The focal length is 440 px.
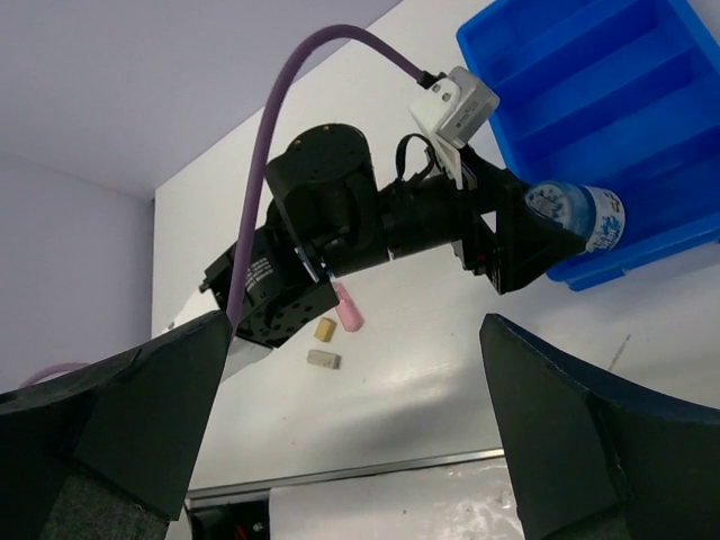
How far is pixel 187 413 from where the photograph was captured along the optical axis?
11.8 cm

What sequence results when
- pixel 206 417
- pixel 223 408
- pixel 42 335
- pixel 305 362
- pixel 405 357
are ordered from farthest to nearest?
pixel 42 335 > pixel 223 408 > pixel 305 362 > pixel 405 357 > pixel 206 417

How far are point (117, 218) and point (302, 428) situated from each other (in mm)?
737

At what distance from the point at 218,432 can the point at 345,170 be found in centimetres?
65.3

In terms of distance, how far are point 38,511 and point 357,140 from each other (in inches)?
9.89

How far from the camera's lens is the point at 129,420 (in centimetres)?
9.0

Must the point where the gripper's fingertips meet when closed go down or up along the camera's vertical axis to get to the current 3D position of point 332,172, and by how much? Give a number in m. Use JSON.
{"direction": "up", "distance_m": 0.077}

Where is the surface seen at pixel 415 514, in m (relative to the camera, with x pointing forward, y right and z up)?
(0.523, 0.054, -0.296)

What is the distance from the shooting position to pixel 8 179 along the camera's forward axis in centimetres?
89.4

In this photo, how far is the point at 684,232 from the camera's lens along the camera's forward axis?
0.36 meters

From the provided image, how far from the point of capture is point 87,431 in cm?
7.7

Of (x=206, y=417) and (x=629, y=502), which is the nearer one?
(x=629, y=502)

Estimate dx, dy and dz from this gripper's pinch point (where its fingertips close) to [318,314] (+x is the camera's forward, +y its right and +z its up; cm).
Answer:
(19.5, -3.4, -1.8)

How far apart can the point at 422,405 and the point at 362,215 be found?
335mm

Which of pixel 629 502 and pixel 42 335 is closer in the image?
pixel 629 502

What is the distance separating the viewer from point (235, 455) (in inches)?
28.75

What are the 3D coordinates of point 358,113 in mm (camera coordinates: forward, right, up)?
(732, -20, 255)

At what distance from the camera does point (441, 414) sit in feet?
1.76

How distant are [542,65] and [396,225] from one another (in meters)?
0.32

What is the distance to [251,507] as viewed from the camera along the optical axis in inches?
26.44

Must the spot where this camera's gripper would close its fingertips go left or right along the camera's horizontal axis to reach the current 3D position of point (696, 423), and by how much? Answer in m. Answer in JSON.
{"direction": "right", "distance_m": 0.047}

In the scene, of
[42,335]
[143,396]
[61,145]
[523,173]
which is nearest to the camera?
[143,396]

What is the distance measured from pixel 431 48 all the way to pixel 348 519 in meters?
0.68

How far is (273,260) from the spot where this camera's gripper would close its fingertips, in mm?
183

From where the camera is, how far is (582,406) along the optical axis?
3.06 inches

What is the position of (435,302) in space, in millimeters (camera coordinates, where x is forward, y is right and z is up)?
(572, 85, -46)

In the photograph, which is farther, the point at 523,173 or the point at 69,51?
the point at 69,51
